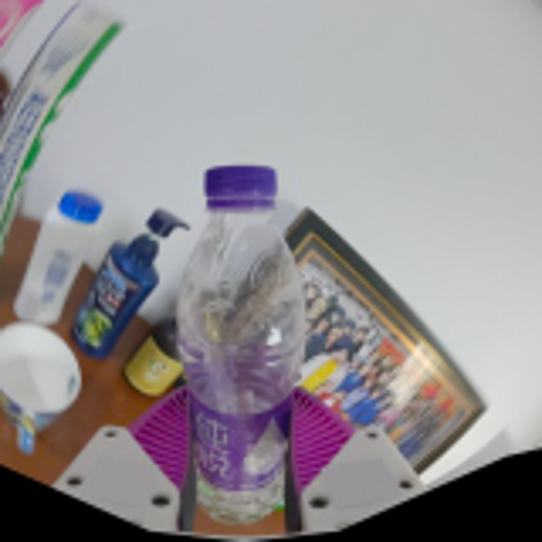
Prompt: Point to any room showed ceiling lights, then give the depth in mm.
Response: No room showed ceiling lights visible

Prompt: How far is the white cup at 32,374 from the spot at pixel 381,218? Use mm.
Response: 518

Prompt: Can you see a yellow label?
Response: Yes

Prompt: What's the as-the-crow-flies distance from the spot at pixel 448,398 to the spot at pixel 448,238? Use mm.
Response: 318

Prompt: What's the distance from my viewpoint to the spot at pixel 364,99? Use mm.
Response: 408

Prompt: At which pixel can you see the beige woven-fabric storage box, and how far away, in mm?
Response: Not visible

